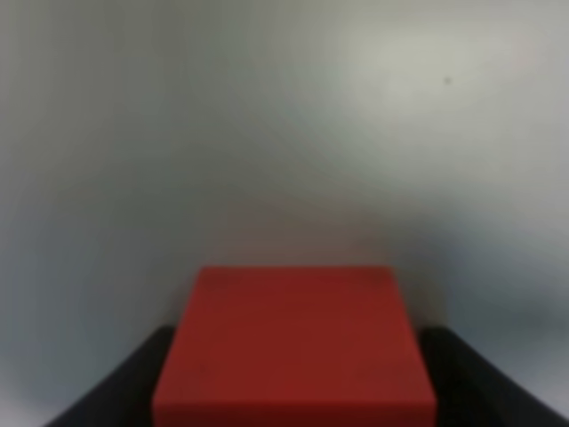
lateral move to align with the red block	Left by 0.5 centimeters.
wrist cam up-down from the gripper's centerline to the red block	Up by 1.8 centimeters.
